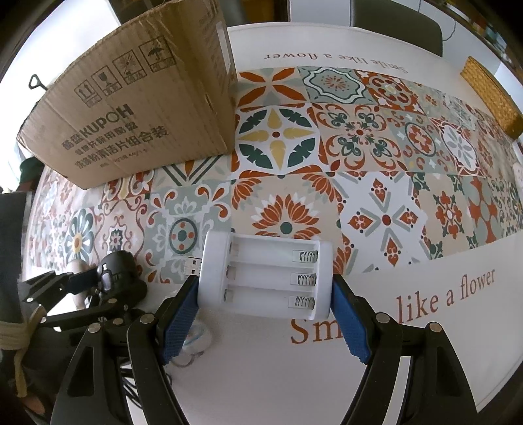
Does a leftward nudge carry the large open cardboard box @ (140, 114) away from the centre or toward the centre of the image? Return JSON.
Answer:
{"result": "away from the centre"}
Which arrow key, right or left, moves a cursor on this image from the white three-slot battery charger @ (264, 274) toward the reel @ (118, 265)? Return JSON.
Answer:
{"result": "left"}
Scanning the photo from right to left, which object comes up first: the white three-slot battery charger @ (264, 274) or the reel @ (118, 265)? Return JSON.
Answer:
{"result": "the white three-slot battery charger"}
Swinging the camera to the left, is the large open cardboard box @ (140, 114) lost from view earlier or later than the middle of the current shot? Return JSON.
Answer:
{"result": "later"}
